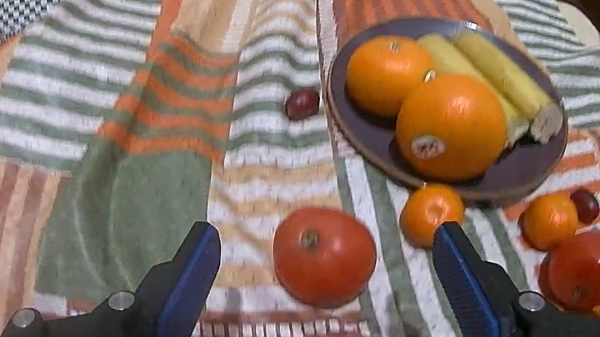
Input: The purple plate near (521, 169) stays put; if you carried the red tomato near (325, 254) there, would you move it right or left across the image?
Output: right
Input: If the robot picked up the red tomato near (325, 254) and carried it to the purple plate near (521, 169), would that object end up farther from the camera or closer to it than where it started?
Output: farther
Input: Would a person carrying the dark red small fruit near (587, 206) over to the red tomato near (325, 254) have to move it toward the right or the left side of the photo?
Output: left
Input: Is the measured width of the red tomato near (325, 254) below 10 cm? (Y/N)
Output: Y
